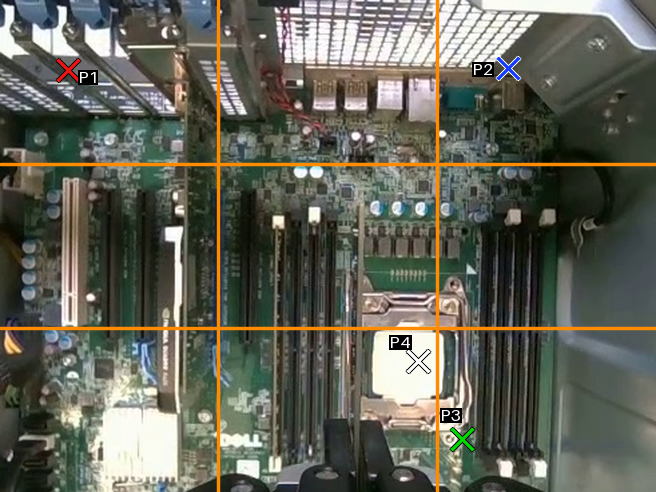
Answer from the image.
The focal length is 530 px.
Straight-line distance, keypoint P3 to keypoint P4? Around 5.7 cm.
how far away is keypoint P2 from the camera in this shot Around 28.4 cm.
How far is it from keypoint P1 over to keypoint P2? Around 21.8 cm.
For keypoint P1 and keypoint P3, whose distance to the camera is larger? Keypoint P3.
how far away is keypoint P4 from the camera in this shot Around 31.1 cm.
